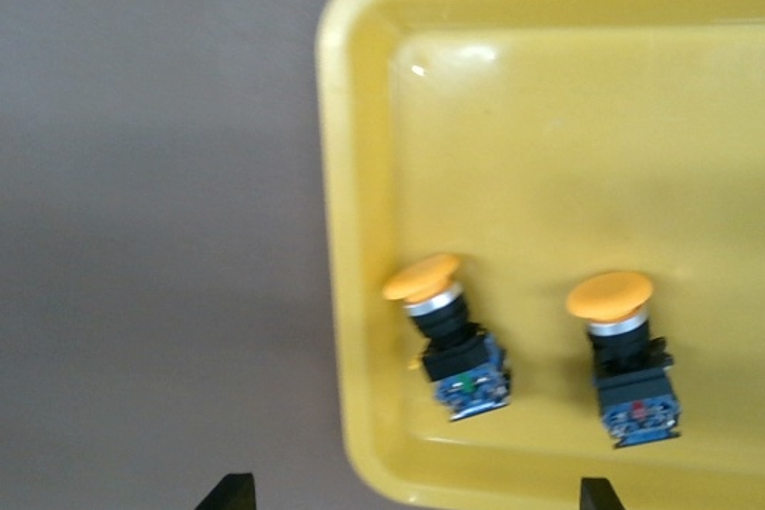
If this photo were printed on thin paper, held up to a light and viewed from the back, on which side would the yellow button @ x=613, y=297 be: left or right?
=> left
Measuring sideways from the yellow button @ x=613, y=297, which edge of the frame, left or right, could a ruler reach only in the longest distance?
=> left
